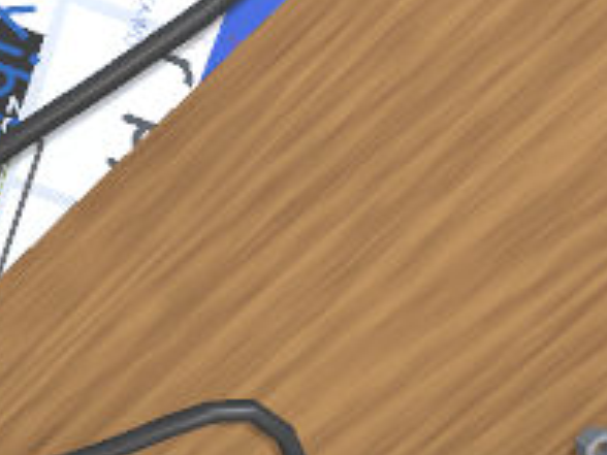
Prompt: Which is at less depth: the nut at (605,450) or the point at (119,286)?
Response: point at (119,286)

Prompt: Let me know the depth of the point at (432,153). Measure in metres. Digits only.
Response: 0.19

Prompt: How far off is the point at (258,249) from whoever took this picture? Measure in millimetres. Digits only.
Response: 181

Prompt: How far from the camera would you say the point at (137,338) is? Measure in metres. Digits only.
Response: 0.18

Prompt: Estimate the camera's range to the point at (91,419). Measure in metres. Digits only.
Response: 0.18

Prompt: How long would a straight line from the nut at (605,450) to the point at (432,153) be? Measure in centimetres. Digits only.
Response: 10

